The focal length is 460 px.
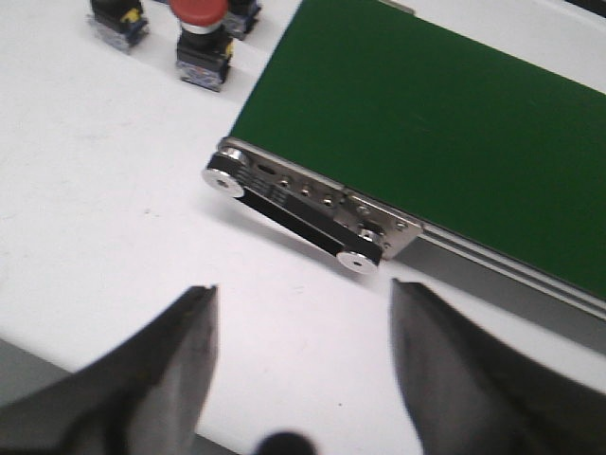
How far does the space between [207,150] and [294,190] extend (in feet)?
0.319

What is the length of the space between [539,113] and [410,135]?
0.094 m

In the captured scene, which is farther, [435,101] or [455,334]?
[435,101]

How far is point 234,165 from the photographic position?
0.268 metres

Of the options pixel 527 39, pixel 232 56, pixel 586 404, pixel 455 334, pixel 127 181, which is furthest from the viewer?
pixel 527 39

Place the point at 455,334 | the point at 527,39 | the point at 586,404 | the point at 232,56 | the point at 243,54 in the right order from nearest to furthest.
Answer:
the point at 586,404
the point at 455,334
the point at 232,56
the point at 243,54
the point at 527,39

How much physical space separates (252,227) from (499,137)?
177 millimetres

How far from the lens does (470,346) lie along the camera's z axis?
8.7 centimetres

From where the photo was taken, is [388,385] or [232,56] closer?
[388,385]

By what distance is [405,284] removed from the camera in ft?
0.389

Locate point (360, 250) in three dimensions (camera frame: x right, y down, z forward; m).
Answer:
(0.035, 0.027, 0.286)

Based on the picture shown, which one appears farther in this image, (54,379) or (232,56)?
(232,56)

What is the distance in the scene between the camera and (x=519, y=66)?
1.078ft

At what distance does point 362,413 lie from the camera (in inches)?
11.49

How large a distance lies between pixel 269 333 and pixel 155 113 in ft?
0.611

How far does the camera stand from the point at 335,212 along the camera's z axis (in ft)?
0.968

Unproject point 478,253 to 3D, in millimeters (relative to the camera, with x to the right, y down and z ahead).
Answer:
(105, 28, 279)

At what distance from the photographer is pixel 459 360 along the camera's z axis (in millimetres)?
84

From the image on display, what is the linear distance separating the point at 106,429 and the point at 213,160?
0.217 m

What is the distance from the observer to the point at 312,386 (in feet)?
0.965

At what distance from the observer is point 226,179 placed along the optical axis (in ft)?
0.880

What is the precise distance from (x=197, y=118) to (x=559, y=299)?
0.279 meters

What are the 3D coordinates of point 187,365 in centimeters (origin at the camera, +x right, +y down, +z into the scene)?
(-2.3, 3.1, 9.2)
